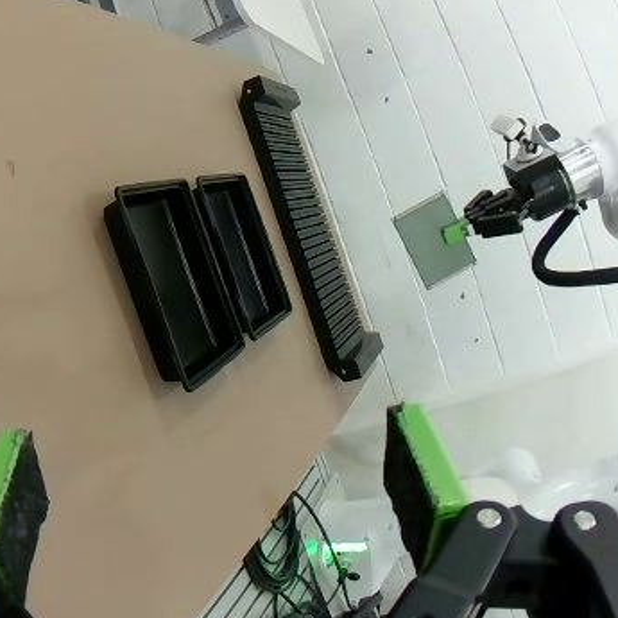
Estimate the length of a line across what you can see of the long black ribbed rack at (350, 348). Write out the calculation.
Actual size ≈ 47.8 cm
Opposite edges: (260, 78), (361, 375)
Size in the image = √((361 − 260)² + (375 − 78)²) = 314 px
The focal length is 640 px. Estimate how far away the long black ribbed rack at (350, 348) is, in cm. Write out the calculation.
Distance from the camera = focal length × actual size / size in the image = 640 × 47.8 / 314 = 97.4 cm
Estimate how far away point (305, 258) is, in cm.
95.3
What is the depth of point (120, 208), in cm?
54.8
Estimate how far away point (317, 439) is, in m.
0.830
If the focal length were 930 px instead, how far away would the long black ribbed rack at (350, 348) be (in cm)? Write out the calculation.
Distance from the camera = focal length × actual size / size in the image = 930 × 47.8 / 314 = 141.6 cm
